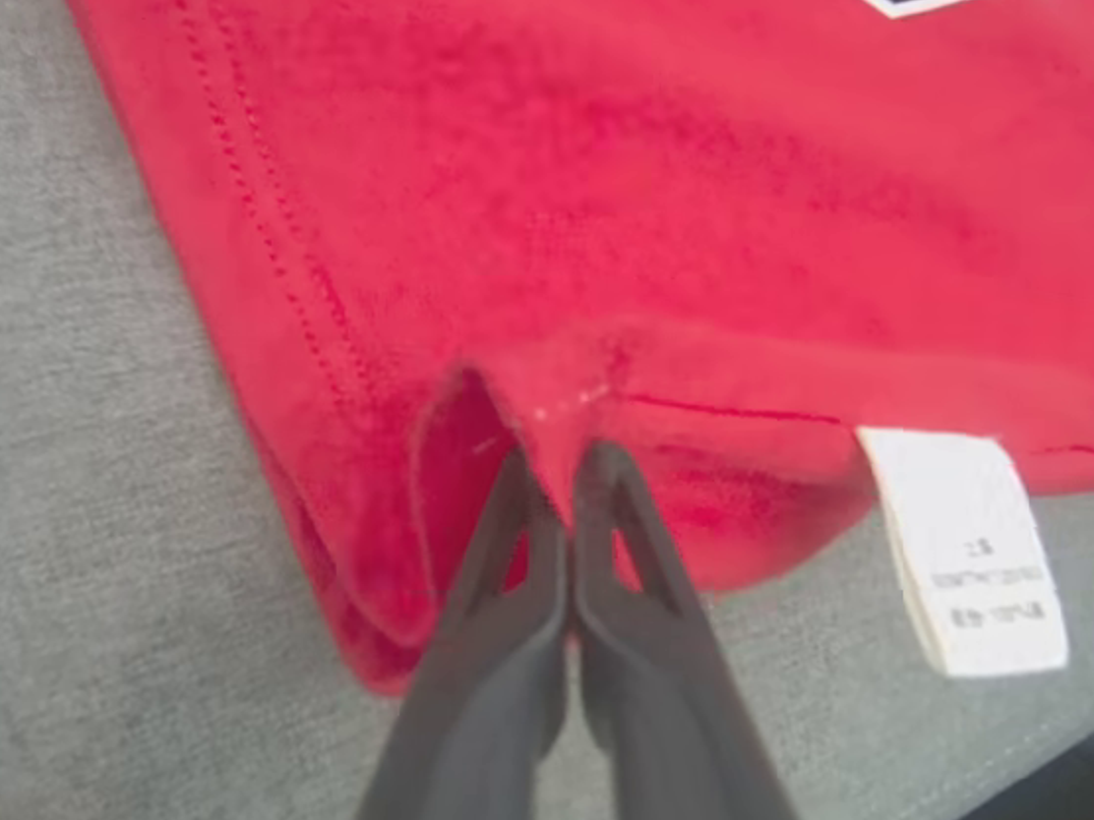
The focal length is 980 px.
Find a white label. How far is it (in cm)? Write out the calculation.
Position in the image: (963, 553)
Endpoints: (937, 434), (1001, 677)
Size in the image = √((1001 − 937)² + (677 − 434)²) = 251 px
Real size ≈ 3.1 cm
Distance from the camera = focal length × real size ÷ size in the image = 980 × 3.1 ÷ 251 = 12.1 cm
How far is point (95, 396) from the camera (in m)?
0.13
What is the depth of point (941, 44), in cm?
20.1
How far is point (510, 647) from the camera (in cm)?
7.6
